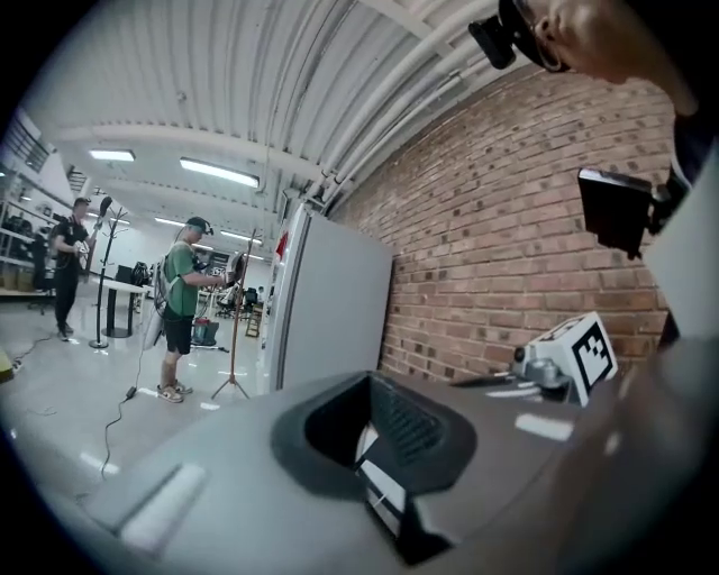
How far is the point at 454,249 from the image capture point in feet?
2.21

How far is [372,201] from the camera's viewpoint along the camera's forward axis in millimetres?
1407

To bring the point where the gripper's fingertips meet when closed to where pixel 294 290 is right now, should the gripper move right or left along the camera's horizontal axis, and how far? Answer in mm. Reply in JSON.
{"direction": "left", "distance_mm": 282}

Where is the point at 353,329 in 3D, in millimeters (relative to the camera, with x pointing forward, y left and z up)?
(796, 46, -206)

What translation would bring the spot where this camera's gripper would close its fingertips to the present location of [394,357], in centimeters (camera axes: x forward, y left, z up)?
(74.7, -16.2, -32.5)

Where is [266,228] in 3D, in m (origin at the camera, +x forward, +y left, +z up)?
(3.561, 2.252, 1.367)

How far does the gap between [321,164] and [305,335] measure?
2.11m

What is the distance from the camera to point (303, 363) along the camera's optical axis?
664mm

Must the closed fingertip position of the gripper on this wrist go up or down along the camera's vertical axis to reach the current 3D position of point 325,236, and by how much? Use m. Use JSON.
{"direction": "up", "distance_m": 0.278}

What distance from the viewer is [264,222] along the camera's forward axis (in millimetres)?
3410

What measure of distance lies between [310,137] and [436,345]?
86.88 inches

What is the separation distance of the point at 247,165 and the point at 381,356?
278.6cm

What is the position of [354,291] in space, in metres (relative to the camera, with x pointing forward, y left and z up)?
(0.805, 0.040, -0.023)

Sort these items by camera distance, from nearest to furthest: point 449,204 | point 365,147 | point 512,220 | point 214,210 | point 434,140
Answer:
point 512,220, point 449,204, point 434,140, point 365,147, point 214,210

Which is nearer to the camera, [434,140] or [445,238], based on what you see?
[445,238]

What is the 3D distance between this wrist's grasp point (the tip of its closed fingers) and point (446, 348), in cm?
64.2

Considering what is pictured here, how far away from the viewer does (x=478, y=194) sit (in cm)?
59.6

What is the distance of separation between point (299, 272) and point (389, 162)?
1.29 metres

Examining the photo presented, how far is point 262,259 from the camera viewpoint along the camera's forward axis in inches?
146.03

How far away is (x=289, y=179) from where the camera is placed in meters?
2.13

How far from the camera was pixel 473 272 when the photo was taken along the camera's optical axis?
587 mm

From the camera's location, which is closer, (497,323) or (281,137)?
(497,323)

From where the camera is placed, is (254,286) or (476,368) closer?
(476,368)

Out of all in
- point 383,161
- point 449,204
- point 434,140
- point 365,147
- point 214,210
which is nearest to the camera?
point 449,204

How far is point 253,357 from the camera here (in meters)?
2.25

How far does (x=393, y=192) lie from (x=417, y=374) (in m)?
1.18

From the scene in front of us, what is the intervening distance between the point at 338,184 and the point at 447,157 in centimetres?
128.8
